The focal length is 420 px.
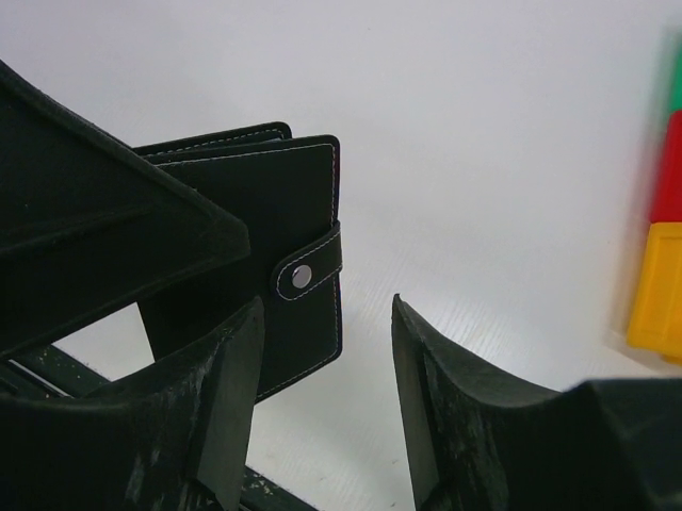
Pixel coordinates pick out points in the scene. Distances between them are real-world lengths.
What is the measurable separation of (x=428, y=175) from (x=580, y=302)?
0.635ft

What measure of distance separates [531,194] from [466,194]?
6.7 cm

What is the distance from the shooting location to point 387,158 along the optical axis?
0.426 meters

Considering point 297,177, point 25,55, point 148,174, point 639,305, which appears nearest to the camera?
point 148,174

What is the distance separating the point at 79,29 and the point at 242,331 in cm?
49.4

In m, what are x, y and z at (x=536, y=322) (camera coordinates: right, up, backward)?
(0.185, -0.062, -0.400)

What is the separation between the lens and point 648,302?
37.0 centimetres

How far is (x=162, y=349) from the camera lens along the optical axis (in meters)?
0.147

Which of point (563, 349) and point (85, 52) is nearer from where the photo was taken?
point (563, 349)

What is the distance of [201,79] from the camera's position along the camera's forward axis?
437mm

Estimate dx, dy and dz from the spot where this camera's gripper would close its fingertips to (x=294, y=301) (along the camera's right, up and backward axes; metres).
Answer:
(-0.014, 0.001, -0.026)

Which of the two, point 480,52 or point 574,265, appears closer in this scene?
point 574,265

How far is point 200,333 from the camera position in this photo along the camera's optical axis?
15.5 centimetres

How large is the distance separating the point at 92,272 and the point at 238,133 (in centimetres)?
6.8

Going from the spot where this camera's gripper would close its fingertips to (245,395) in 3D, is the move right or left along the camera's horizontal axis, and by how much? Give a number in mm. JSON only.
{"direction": "left", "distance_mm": 22}

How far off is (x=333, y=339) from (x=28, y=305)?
124 mm

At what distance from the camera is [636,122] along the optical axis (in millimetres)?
443

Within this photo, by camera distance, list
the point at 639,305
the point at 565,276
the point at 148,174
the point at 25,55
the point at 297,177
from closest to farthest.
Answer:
the point at 148,174
the point at 297,177
the point at 639,305
the point at 565,276
the point at 25,55

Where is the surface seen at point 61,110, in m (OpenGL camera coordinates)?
(-0.064, 0.033, -0.094)

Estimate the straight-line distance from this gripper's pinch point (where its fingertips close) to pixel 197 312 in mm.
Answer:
47

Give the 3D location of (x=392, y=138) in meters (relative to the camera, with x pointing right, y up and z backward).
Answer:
(0.050, 0.122, -0.430)

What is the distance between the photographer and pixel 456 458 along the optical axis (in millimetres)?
67

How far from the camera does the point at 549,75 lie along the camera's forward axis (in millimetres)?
450

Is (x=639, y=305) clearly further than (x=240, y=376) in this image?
Yes

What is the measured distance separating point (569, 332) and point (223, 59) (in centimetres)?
44.9

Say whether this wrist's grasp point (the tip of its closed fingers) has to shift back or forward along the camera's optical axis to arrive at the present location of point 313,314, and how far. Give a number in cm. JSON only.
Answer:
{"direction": "forward", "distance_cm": 3.5}

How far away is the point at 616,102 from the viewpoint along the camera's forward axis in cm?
44.6
